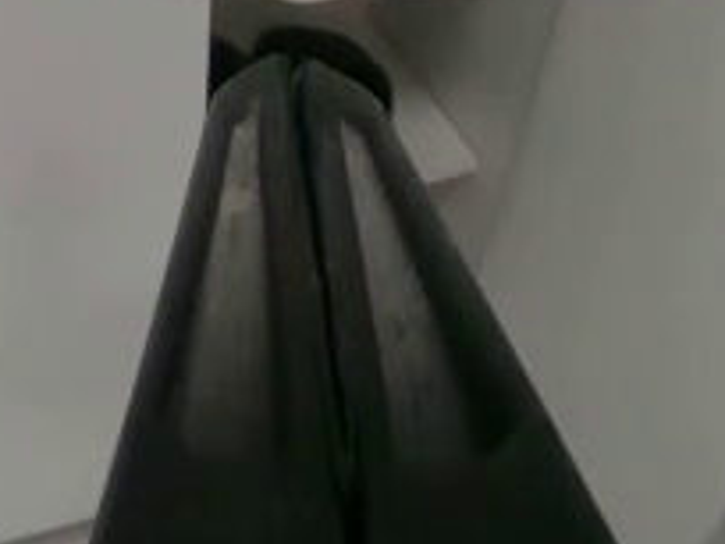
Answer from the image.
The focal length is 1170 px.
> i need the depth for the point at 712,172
Approximately 694 mm.
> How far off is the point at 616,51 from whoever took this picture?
Approximately 736 mm.
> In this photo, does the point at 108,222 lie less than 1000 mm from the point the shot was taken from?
Yes.
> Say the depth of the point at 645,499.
Approximately 837 mm.
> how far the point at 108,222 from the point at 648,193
Approximately 334 mm.
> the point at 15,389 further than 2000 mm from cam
No.
